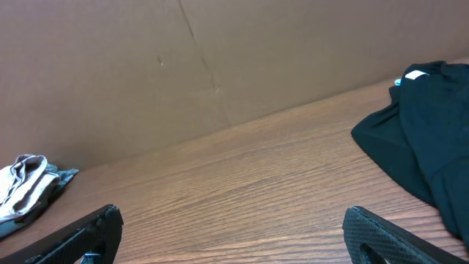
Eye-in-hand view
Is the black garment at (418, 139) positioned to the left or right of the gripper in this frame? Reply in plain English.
From the hand's current position, the black garment at (418, 139) is to the right.

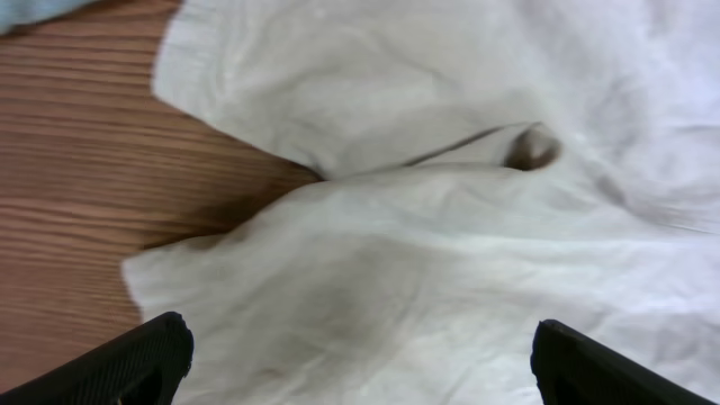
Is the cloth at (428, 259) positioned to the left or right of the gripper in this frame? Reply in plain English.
From the hand's current position, the cloth at (428, 259) is to the right.

